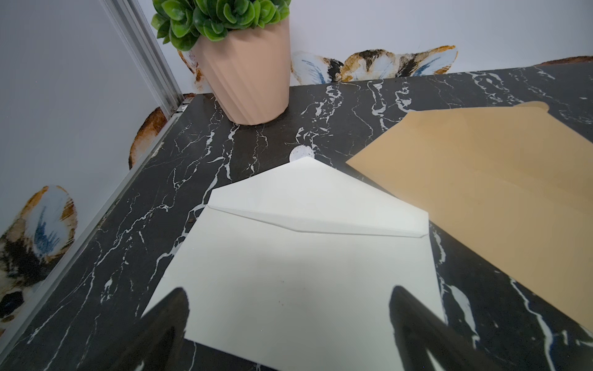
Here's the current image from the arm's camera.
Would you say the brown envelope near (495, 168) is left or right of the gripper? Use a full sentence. For alignment with the brown envelope near (495, 168), the direction of travel is right.
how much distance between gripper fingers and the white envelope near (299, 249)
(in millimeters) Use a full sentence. The white envelope near (299, 249) lies roughly 88 mm from the fingertips.
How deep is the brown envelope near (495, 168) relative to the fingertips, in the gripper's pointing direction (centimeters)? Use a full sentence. Measured along the approach axis, the fingertips are short of the brown envelope near (495, 168) by 12.8 cm.
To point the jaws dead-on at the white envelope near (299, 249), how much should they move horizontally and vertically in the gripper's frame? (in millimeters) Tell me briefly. You'd move 8 mm right and 44 mm down.
